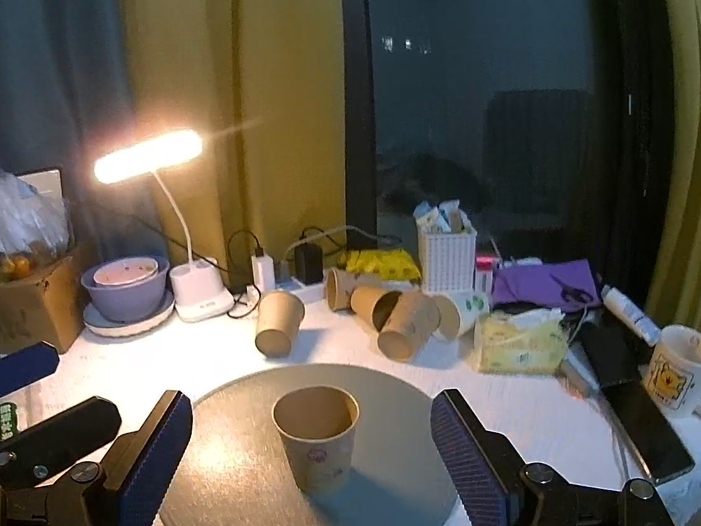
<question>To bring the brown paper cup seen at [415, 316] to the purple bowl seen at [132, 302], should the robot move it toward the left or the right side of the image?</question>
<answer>Left.</answer>
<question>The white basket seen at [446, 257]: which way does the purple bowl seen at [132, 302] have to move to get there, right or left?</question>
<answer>Right.</answer>
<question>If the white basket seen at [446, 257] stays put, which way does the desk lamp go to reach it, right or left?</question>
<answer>Right.</answer>
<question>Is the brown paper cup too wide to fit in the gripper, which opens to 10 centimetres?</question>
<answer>No.</answer>
